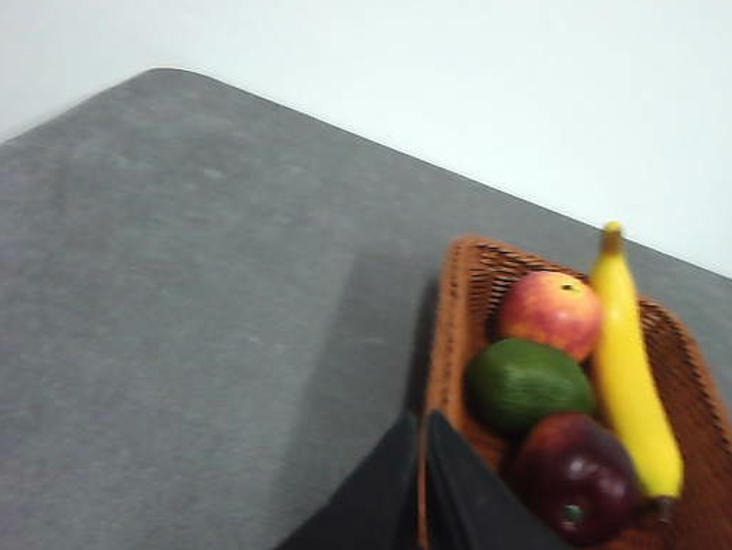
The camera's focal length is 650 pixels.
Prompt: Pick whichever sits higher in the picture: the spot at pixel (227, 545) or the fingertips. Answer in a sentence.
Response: In the picture, the fingertips appear higher than the spot at pixel (227, 545).

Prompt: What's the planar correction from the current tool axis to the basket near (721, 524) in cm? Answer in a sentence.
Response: The end effector points straight at the basket near (721, 524) after shifting 16.1 centimeters to the right and 18.1 centimeters down.

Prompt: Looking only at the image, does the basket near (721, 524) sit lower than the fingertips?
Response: Yes.

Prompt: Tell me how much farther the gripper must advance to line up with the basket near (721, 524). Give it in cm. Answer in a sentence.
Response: The along-axis distance from the fingertips to the basket near (721, 524) works out to 18.2 centimeters.

